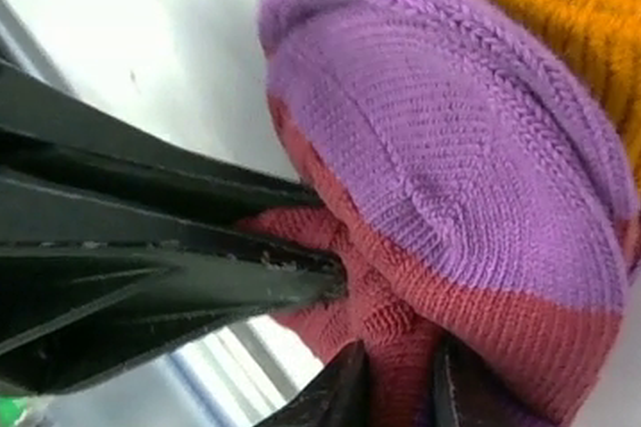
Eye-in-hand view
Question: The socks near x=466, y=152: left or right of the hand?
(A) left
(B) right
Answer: B

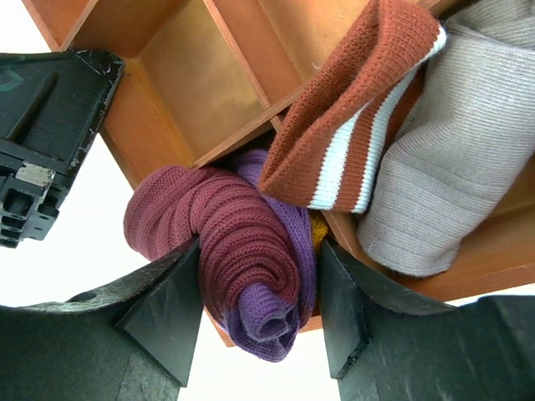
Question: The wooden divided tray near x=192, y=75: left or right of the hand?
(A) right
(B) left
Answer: B

